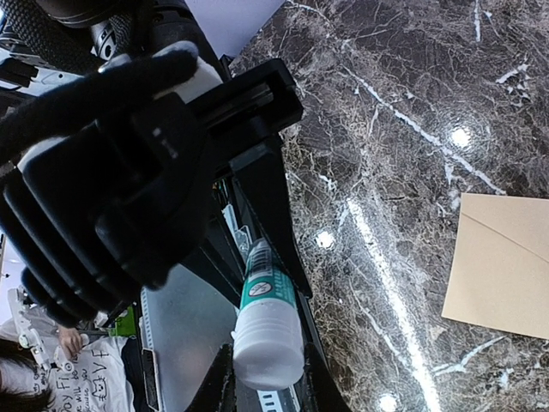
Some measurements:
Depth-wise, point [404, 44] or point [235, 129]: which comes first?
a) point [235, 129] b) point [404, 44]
a) point [235, 129]
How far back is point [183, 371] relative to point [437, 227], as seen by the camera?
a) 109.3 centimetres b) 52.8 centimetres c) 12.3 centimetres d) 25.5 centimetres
d) 25.5 centimetres
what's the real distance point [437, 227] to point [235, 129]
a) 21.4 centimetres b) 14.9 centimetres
a) 21.4 centimetres
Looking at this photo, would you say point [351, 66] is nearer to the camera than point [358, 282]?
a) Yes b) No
b) No
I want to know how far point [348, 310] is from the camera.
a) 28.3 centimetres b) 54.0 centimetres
a) 28.3 centimetres
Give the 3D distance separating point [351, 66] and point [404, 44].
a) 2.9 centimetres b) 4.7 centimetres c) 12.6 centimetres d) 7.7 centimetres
d) 7.7 centimetres
